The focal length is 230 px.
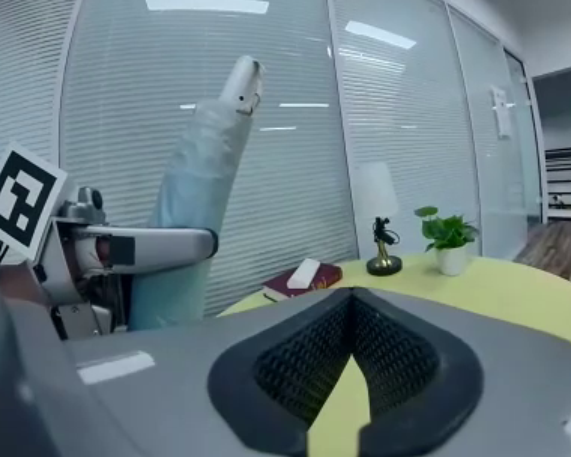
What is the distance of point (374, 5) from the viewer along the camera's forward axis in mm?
809

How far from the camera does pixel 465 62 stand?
3.472 feet

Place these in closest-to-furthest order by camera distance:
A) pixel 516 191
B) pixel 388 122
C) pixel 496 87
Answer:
pixel 388 122 → pixel 496 87 → pixel 516 191

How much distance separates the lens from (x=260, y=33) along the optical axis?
0.73 m

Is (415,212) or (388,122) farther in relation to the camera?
(388,122)

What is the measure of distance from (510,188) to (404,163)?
151.9 cm

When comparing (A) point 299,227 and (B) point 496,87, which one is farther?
(B) point 496,87

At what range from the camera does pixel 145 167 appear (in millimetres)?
747

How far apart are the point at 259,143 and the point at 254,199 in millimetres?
208

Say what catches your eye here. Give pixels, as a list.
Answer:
- umbrella [208,182]

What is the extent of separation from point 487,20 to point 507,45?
1.659 ft

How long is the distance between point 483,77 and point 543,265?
6.056ft

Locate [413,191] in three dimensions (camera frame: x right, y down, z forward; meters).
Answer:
(0.674, -0.175, 1.067)

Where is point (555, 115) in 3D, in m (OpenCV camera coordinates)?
(3.827, -1.427, 1.503)

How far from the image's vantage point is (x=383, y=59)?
0.89 meters

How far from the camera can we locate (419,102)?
3.258 feet

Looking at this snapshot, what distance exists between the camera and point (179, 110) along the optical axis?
0.73 m

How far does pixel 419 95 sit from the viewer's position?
984 mm
